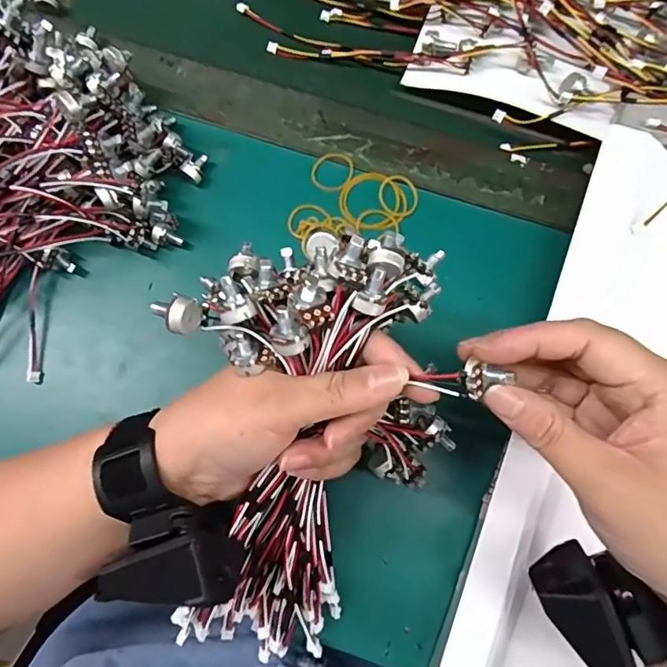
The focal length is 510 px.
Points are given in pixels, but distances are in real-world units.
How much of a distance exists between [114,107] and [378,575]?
0.332 meters

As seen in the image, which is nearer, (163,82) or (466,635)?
(466,635)

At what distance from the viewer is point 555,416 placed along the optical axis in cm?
21.1

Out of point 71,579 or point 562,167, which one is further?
point 562,167

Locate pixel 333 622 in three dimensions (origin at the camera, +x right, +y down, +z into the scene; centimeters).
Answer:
(0.0, 17.2, 30.3)

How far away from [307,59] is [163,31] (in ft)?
0.374

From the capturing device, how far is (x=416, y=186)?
14.42 inches

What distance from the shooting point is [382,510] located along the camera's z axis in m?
0.321

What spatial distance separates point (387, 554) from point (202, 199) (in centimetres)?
27.0

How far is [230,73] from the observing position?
380 mm

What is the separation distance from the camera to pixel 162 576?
0.230 m

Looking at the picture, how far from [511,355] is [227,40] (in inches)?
13.34

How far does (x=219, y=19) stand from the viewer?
0.400m

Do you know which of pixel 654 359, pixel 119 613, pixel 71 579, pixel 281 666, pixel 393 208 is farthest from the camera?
pixel 119 613

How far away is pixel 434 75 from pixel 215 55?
168mm

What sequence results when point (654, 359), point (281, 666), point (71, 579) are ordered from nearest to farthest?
point (654, 359) < point (71, 579) < point (281, 666)

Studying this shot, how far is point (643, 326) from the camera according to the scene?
324 mm

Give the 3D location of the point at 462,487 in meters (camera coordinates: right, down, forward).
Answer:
(0.082, 0.098, 0.323)

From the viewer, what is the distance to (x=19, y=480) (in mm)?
258

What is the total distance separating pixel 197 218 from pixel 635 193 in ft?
0.969

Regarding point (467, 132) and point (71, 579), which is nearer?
point (71, 579)

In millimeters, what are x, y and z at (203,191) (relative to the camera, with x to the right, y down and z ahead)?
(-93, -102, 364)

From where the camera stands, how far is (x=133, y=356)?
1.123 ft
